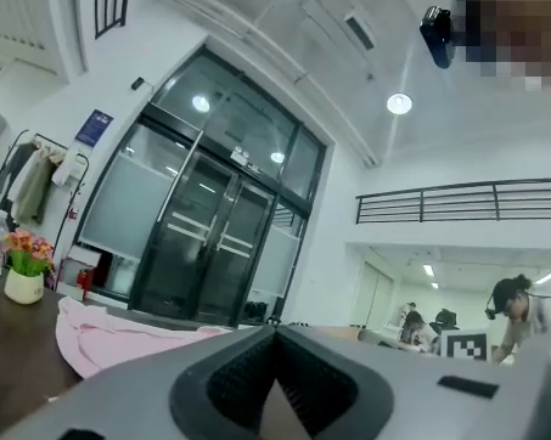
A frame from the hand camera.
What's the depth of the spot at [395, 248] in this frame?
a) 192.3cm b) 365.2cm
b
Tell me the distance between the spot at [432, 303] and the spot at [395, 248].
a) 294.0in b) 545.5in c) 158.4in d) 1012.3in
c
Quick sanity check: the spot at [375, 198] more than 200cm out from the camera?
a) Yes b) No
a
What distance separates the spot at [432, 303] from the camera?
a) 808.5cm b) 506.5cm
b
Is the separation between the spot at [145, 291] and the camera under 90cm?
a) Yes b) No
b
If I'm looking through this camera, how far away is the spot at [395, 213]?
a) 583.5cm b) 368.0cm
b
